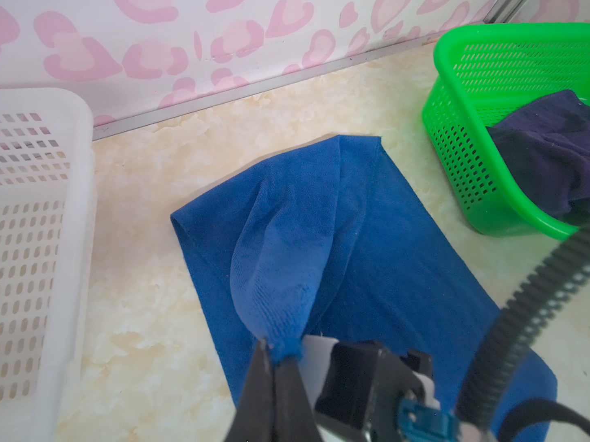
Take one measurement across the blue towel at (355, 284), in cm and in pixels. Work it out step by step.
True size: about 28.5 cm
Edge pixels: (211, 335), (454, 251)
Size in the image = sqrt((454 - 211)^2 + (335 - 251)^2) = 257 px
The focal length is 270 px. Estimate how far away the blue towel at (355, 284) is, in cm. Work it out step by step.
Distance from the camera = focal length * true size / size in the image = 270 * 28.5 / 257 = 29.9 cm
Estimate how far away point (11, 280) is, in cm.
25.9
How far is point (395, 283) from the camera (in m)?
0.300
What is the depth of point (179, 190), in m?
0.321
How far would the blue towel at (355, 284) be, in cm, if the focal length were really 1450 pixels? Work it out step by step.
Distance from the camera = focal length * true size / size in the image = 1450 * 28.5 / 257 = 160.8 cm
